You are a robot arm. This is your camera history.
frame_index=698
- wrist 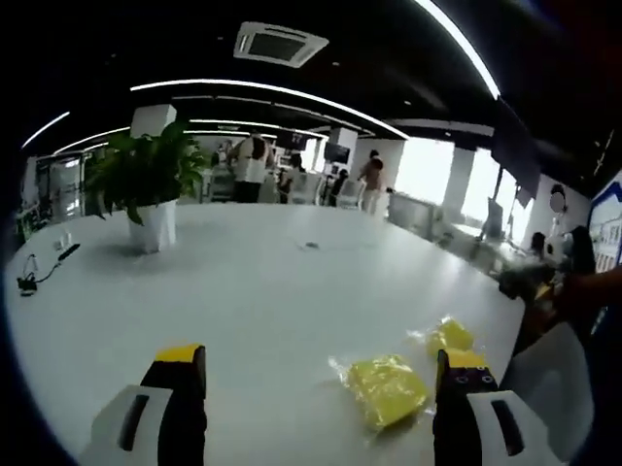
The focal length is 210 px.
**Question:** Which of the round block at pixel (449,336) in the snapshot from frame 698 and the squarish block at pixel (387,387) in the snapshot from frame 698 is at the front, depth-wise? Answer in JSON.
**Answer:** {"value": "squarish block"}

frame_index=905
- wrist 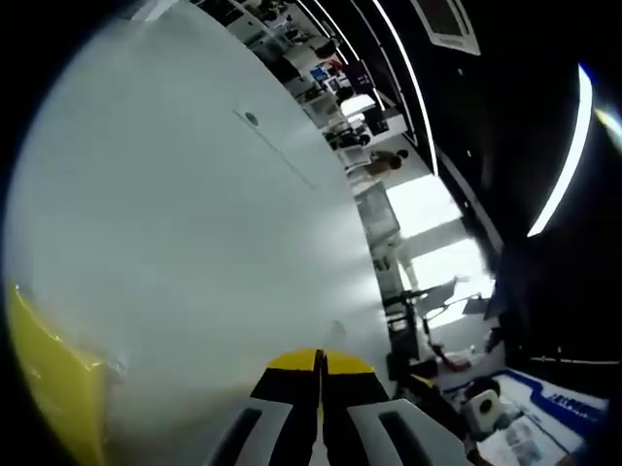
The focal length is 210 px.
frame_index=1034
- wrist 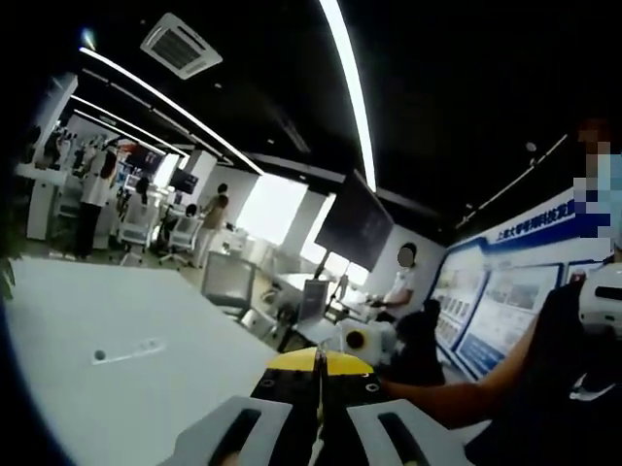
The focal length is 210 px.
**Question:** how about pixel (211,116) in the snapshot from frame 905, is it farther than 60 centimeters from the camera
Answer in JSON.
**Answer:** {"value": false}

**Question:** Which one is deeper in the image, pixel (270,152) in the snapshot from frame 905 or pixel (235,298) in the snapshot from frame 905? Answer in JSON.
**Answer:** {"value": "pixel (270,152) in the snapshot from frame 905"}

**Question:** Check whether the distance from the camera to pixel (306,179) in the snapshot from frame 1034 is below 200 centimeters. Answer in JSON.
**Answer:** {"value": false}

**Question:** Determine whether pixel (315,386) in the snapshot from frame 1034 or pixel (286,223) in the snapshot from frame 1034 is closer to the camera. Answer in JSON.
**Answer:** {"value": "pixel (315,386) in the snapshot from frame 1034"}

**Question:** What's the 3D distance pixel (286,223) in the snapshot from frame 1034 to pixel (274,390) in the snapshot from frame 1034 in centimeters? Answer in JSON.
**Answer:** {"value_cm": 489.0}

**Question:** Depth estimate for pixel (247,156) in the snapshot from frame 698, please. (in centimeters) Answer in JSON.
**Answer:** {"value_cm": 229.6}

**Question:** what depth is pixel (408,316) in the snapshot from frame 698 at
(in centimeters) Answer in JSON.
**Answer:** {"value_cm": 37.1}

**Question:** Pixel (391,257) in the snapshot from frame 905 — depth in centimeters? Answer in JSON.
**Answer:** {"value_cm": 219.6}

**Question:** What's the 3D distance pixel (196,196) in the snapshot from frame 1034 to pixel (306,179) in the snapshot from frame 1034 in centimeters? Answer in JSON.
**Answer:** {"value_cm": 331.5}

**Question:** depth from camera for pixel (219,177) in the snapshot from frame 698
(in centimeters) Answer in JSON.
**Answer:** {"value_cm": 266.2}

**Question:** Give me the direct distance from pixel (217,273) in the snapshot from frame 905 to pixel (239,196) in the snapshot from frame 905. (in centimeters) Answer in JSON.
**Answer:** {"value_cm": 11.2}

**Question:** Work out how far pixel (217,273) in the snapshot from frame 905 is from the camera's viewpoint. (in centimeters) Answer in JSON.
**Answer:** {"value_cm": 17.9}

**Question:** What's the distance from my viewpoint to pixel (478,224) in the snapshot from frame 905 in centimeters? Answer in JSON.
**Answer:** {"value_cm": 351.1}

